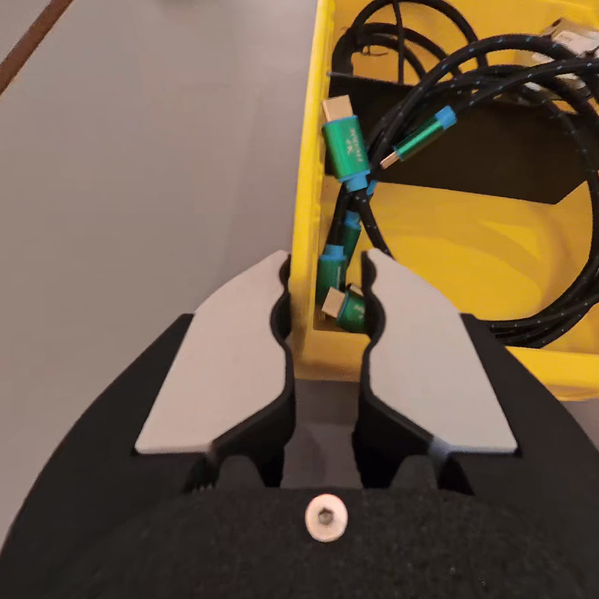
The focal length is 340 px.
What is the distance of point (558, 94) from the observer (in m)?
0.168

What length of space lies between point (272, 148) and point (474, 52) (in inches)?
5.79

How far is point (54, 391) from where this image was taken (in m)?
0.183

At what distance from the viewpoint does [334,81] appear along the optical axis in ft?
0.572

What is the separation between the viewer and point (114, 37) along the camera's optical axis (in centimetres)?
29.4

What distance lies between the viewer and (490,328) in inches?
7.01

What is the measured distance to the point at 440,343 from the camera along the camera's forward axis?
8.2 centimetres

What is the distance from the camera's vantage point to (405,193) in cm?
24.1

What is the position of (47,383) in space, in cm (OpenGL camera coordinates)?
(-12.2, -4.0, -18.4)

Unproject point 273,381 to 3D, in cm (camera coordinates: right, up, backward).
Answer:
(-0.5, -1.7, -7.6)

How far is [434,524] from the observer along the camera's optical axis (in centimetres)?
4.9

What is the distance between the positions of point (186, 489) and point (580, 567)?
0.195 ft

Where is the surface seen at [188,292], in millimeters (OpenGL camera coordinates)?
(-63, 5, -207)

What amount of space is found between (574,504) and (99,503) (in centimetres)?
7.5

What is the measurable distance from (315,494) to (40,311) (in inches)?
7.97

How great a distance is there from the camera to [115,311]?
200 millimetres
